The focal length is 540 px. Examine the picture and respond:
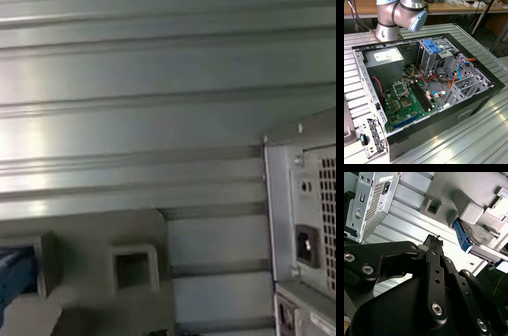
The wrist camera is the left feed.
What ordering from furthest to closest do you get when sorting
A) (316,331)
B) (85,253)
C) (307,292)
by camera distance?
1. (85,253)
2. (307,292)
3. (316,331)

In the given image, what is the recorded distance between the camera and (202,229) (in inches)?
14.83

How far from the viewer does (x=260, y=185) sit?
0.38 m

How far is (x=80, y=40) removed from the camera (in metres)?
0.37

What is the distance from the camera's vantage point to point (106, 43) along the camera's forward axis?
1.229ft

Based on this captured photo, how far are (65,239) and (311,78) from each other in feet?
0.67

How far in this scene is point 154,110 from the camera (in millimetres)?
376

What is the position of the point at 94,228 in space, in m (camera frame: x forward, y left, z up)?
(0.366, 0.051, -0.041)

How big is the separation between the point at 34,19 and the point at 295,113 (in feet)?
0.63

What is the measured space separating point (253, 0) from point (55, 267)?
0.23 m

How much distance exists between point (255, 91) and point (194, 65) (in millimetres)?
47

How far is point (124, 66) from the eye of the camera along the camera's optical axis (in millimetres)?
375

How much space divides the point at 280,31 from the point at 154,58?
9.0 cm

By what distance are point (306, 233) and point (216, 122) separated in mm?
96

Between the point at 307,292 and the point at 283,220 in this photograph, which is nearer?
the point at 307,292

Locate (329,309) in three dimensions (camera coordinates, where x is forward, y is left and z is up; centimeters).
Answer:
(29.0, -8.5, -7.4)

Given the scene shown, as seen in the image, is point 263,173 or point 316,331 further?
point 263,173

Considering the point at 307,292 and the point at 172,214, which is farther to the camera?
the point at 172,214

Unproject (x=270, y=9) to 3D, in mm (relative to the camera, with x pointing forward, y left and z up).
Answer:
(384, -72, 111)

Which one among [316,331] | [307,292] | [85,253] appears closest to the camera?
[316,331]

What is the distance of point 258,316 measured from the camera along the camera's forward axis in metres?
0.38

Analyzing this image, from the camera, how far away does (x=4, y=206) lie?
367 millimetres

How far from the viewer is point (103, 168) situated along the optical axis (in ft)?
1.22
